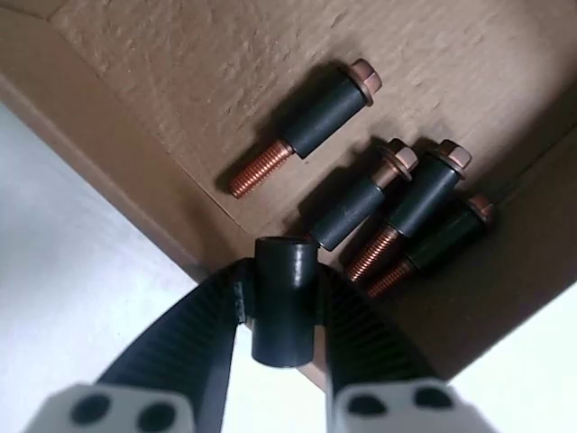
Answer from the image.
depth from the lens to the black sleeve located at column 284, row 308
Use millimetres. 125 millimetres.
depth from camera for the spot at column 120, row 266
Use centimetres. 17.8 centimetres.
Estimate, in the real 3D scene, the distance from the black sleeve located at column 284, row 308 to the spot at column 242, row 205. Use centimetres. 6.1 centimetres.
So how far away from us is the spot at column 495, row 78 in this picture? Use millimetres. 170 millimetres.
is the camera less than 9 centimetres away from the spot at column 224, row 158 No.
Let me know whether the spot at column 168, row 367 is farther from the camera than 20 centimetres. No.
